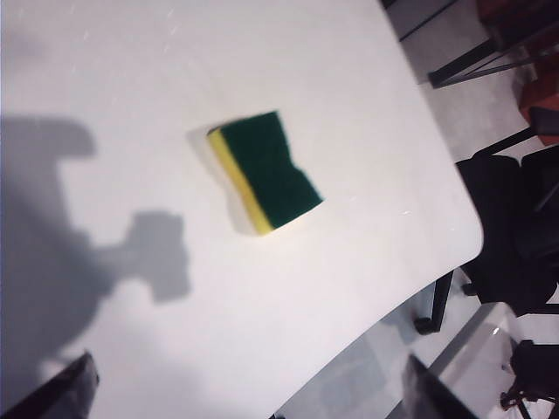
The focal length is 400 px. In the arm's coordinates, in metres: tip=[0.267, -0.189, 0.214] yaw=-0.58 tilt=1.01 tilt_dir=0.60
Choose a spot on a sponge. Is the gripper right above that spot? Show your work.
Sponge: at (262, 170)
Where the gripper would land: (100, 370)
Gap right in the picture ≈ 0.102 m
Gap up in the picture ≈ 0.172 m
Picture right, in the arm's axes = (cos(yaw), sin(yaw)) = (cos(-0.58), sin(-0.58)) = (0.836, -0.548)
Picture up, in the arm's axes = (-sin(yaw), cos(yaw)) = (0.548, 0.836)
Move = gap right × picture right + gap up × picture up = 0.102 × (0.836, -0.548) + 0.172 × (0.548, 0.836) = (0.180, 0.088) m
New position = tip + move = (0.267, -0.189) + (0.180, 0.088) = (0.447, -0.101) m
Length of the move = √(0.180² + 0.088²) = 0.200 m
Lined up (within 0.02 m)? 0.200 ≥ 0.02, so no
